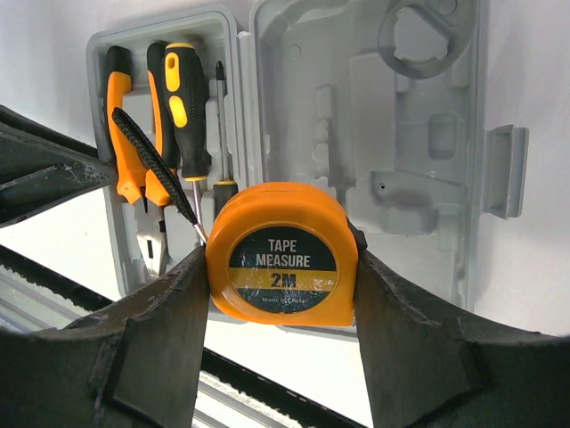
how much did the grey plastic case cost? i can't tell its price from a photo.
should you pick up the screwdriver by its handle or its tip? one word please handle
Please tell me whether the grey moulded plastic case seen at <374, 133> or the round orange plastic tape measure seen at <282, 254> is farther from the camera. the grey moulded plastic case
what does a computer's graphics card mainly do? renders images for the display
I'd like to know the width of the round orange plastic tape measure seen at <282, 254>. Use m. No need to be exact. 0.06 metres
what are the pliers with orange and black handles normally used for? gripping and bending things
